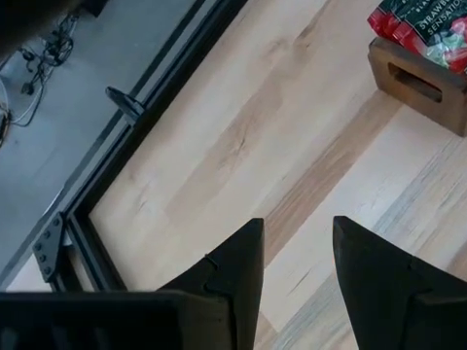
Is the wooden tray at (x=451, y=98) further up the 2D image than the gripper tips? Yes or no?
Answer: Yes
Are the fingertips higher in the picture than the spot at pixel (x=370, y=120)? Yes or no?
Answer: No
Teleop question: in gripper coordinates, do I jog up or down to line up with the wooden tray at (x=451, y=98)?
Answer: Up
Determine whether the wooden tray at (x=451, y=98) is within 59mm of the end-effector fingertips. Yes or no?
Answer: No
